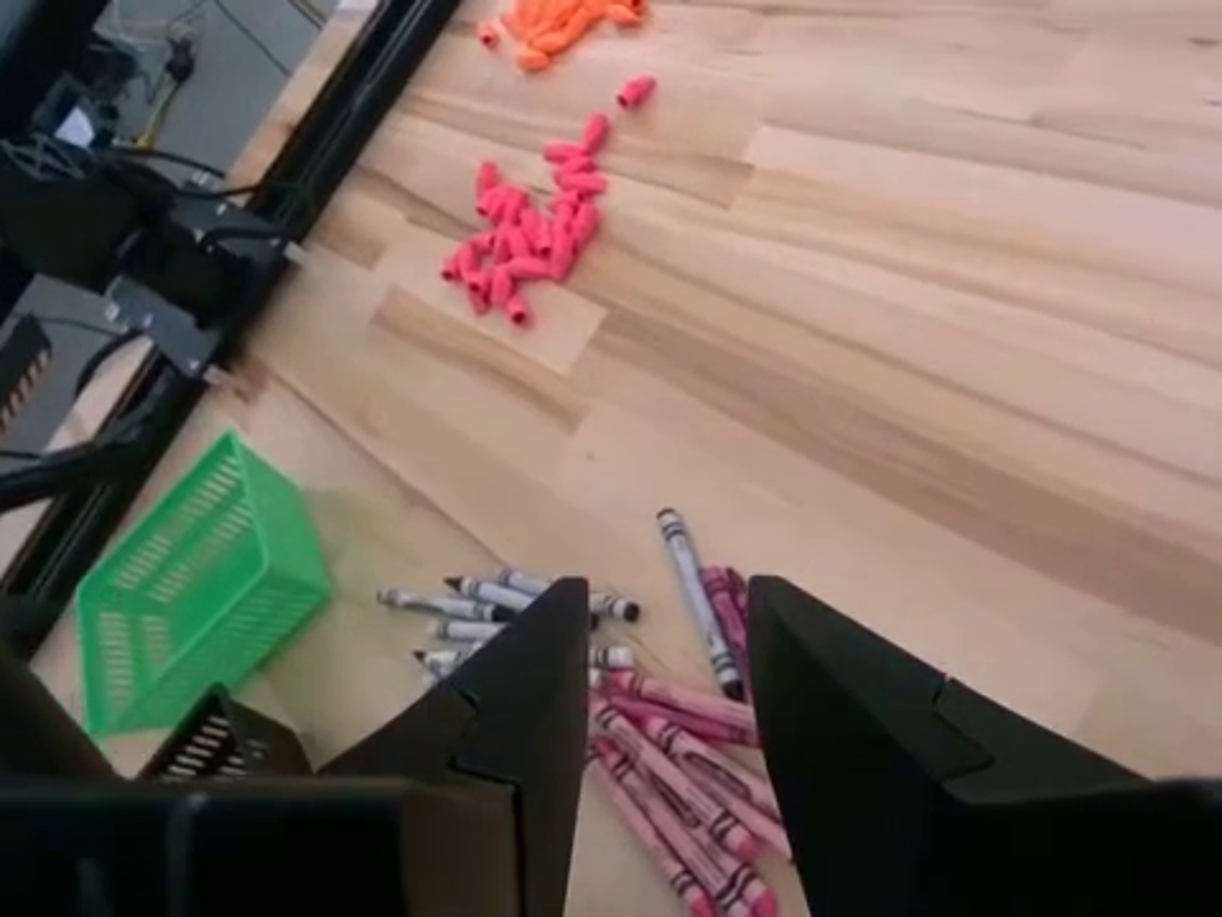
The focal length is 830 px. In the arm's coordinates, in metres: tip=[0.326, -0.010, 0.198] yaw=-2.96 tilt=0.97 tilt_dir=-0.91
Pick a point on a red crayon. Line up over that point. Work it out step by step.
Red crayon: at (742, 880)
Spot straight below the gripper: (987, 765)
Error right in the picture ≈ -0.084 m
Error up in the picture ≈ -0.033 m
Picture right, in the arm's axes = (cos(yaw), sin(yaw)) = (cos(-2.96), sin(-2.96)) = (-0.984, -0.181)
Picture up, in the arm's axes = (-sin(yaw), cos(yaw)) = (0.181, -0.984)
Move = error right * picture right + error up * picture up = -0.084 * (-0.984, -0.181) + (-0.033) * (0.181, -0.984) = (0.077, 0.048) m
New position = tip + move = (0.326, -0.010) + (0.077, 0.048) = (0.403, 0.038) m
Length of the move = sqrt(0.077^2 + 0.048^2) = 0.091 m
Lined up already (within 0.02 m)? 0.091 >= 0.02, so no
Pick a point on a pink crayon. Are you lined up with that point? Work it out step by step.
Pink crayon: at (686, 882)
Spot straight below the gripper: (987, 765)
Error right in the picture ≈ -0.106 m
Error up in the picture ≈ -0.034 m
Picture right, in the arm's axes = (cos(yaw), sin(yaw)) = (cos(-2.96), sin(-2.96)) = (-0.984, -0.181)
Picture up, in the arm's axes = (-sin(yaw), cos(yaw)) = (0.181, -0.984)
Move = error right * picture right + error up * picture up = -0.106 * (-0.984, -0.181) + (-0.034) * (0.181, -0.984) = (0.098, 0.053) m
New position = tip + move = (0.326, -0.010) + (0.098, 0.053) = (0.424, 0.043) m
Length of the move = sqrt(0.098^2 + 0.053^2) = 0.111 m
Lined up (within 0.02 m)? 0.111 >= 0.02, so no
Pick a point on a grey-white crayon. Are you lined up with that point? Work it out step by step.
Grey-white crayon: at (673, 531)
Spot straight below the gripper: (987, 765)
Error right in the picture ≈ -0.107 m
Error up in the picture ≈ 0.101 m
Picture right, in the arm's axes = (cos(yaw), sin(yaw)) = (cos(-2.96), sin(-2.96)) = (-0.984, -0.181)
Picture up, in the arm's axes = (-sin(yaw), cos(yaw)) = (0.181, -0.984)
Move = error right * picture right + error up * picture up = -0.107 * (-0.984, -0.181) + 0.101 * (0.181, -0.984) = (0.124, -0.080) m
New position = tip + move = (0.326, -0.010) + (0.124, -0.080) = (0.450, -0.090) m
Length of the move = sqrt(0.124^2 + (-0.080)^2) = 0.148 m
Lined up (within 0.02 m)? 0.148 >= 0.02, so no
